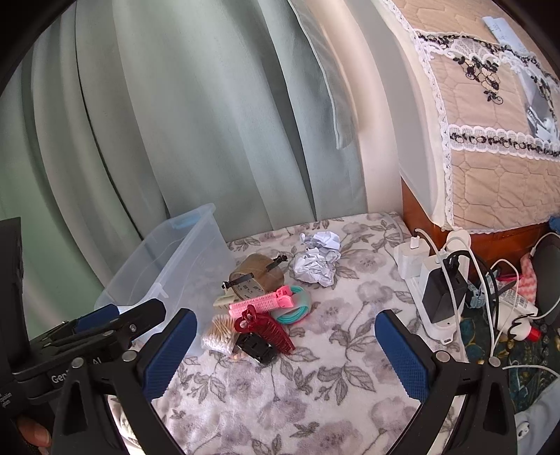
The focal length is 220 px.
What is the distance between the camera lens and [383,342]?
91 millimetres

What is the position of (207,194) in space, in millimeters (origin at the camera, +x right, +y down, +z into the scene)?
(-181, -123, 478)

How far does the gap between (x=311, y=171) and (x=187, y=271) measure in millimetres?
311

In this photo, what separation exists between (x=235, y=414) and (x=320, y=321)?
19.2 cm

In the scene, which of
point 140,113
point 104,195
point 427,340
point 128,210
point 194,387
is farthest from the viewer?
point 128,210

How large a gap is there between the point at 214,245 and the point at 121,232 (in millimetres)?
279

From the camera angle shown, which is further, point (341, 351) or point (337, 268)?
point (337, 268)

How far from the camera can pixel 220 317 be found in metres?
0.34

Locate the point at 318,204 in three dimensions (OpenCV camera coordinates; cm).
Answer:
(8.2, -9.7, 48.7)

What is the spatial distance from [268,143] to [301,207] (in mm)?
168

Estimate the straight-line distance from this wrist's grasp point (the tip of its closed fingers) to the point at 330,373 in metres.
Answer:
0.18

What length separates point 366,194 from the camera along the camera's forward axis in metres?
0.47

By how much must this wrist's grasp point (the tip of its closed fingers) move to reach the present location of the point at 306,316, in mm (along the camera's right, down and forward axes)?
(35, 76, 200)

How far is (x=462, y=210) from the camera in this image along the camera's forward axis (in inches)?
9.06

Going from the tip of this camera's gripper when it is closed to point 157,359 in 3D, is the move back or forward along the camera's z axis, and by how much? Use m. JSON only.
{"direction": "back", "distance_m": 0.067}

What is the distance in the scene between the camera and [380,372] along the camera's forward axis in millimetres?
213

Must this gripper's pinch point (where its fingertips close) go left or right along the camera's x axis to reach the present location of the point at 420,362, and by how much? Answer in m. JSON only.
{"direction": "right", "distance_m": 0.050}

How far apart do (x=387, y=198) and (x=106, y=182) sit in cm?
70.3

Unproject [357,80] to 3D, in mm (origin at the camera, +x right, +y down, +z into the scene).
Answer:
(150, -338, 322)

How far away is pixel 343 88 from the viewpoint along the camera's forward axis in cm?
29.4

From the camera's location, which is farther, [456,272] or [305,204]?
[305,204]

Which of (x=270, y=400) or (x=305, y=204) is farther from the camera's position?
(x=305, y=204)

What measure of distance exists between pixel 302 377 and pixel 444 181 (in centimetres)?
33.1

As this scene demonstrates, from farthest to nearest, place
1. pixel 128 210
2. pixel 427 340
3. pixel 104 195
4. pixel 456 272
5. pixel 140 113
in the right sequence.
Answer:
pixel 128 210
pixel 104 195
pixel 140 113
pixel 427 340
pixel 456 272

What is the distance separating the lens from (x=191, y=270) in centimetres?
34.2

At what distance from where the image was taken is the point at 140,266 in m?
0.42

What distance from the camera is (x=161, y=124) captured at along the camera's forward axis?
0.35 m
